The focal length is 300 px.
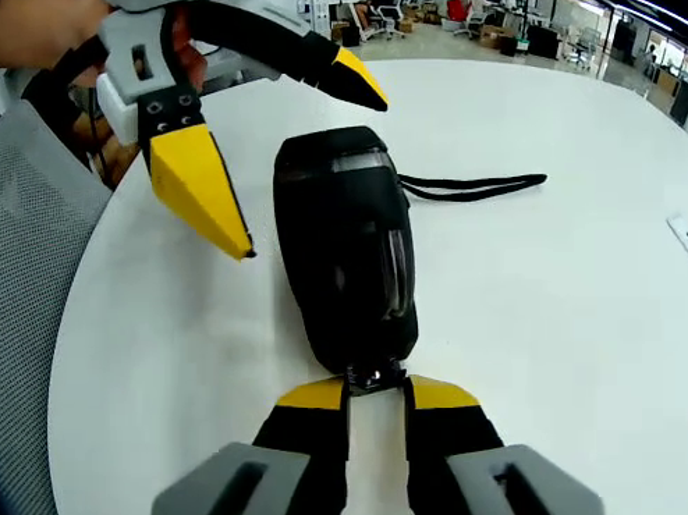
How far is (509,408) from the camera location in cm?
10.6

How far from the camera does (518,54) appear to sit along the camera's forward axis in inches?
110.71

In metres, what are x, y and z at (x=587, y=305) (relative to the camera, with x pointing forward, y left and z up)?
(0.128, -0.140, -0.031)

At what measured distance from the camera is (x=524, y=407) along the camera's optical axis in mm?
105

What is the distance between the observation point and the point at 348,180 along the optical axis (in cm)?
8.8

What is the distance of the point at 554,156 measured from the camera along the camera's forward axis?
21.6 cm

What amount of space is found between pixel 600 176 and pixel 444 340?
0.238 metres

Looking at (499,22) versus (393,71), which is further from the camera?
(499,22)

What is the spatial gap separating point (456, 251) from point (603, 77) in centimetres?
520.0

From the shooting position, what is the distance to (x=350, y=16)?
286.5 centimetres

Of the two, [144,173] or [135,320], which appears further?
[144,173]

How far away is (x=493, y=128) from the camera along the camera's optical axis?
251 millimetres

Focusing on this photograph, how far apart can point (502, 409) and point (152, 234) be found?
261mm

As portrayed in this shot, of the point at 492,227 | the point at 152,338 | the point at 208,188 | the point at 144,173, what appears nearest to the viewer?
the point at 208,188

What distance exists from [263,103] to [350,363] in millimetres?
342

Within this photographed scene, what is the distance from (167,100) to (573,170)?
0.302m

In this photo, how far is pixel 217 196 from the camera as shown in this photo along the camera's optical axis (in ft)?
0.283

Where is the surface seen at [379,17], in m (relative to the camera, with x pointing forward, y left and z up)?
(2.940, -0.369, 3.183)

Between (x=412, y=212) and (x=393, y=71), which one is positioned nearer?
(x=412, y=212)

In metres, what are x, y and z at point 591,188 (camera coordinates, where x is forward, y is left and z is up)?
(0.187, -0.216, 0.059)

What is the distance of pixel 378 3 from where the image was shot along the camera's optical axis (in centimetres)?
283.6

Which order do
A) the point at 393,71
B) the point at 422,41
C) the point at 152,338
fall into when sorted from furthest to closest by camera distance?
the point at 422,41 > the point at 393,71 > the point at 152,338

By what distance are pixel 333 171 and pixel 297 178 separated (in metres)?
0.012
